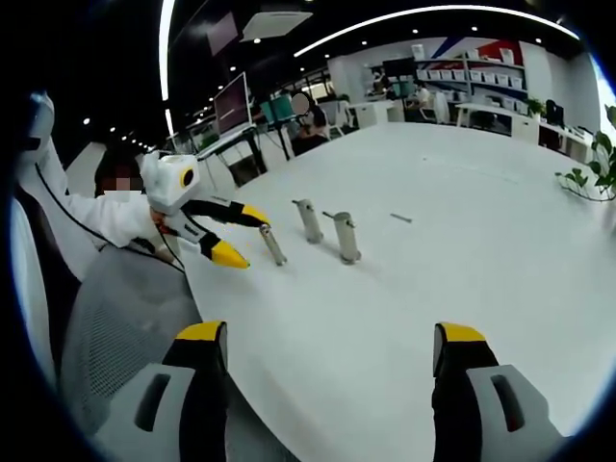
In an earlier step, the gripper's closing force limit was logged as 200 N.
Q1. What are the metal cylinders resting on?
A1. They are resting on a white tabletop.

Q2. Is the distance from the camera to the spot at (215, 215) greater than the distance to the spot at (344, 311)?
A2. Yes

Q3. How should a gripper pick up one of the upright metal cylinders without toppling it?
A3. Close the fingers gently and evenly on both sides of its body, then lift straight up.

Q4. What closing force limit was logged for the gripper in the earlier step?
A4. 200 N

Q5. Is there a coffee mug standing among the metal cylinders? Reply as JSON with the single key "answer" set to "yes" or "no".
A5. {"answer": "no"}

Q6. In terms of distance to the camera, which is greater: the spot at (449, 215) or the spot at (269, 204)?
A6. spot at (269, 204)

